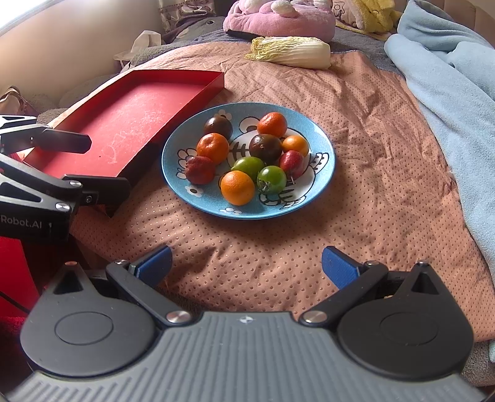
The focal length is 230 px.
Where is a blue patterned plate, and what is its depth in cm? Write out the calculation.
Location: (322, 139)
Opposite edges: (160, 161), (336, 161)
Apparent span = 336 − 160 = 176 px
True span ≈ 19.4 cm
Distance from the camera = focal length × true span / apparent span = 230 × 19.4 / 176 = 25.4 cm
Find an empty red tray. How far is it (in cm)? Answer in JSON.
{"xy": [130, 114], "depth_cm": 36.0}
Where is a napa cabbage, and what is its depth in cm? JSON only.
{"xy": [291, 53], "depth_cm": 44.3}
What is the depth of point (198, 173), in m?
0.241
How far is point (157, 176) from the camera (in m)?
0.263
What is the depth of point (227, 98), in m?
0.384
